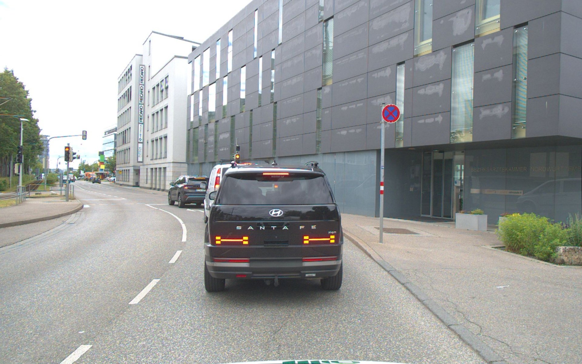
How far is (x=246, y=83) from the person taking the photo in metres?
34.5

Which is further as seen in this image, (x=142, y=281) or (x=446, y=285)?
(x=142, y=281)

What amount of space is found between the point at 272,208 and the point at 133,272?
3.54 m

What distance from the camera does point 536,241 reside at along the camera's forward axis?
1025 centimetres

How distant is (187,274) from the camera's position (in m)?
8.02

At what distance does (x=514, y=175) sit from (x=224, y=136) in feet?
82.1

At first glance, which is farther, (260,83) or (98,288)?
(260,83)

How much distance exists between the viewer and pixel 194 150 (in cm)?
4726

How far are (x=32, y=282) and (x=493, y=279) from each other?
7011mm

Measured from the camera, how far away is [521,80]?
14.5 meters

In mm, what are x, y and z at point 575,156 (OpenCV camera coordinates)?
(9316, -705, 16301)

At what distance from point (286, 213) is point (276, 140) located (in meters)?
24.7

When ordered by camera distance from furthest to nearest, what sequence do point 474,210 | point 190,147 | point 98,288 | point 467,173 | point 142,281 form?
point 190,147 > point 467,173 > point 474,210 > point 142,281 > point 98,288

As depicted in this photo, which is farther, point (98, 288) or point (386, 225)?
point (386, 225)

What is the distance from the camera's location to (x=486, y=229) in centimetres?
1583

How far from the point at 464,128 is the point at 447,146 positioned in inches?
80.2

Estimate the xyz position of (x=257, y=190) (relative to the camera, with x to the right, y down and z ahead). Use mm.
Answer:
(-611, 170, 7871)

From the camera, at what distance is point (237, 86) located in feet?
119

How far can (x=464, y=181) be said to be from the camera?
19925 mm

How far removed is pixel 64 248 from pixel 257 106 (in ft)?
74.0

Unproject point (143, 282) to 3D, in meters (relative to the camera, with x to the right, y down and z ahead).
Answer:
(-2.30, 1.49, 7.38)

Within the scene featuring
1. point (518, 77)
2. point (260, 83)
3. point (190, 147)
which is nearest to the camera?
point (518, 77)

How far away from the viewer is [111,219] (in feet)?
62.5
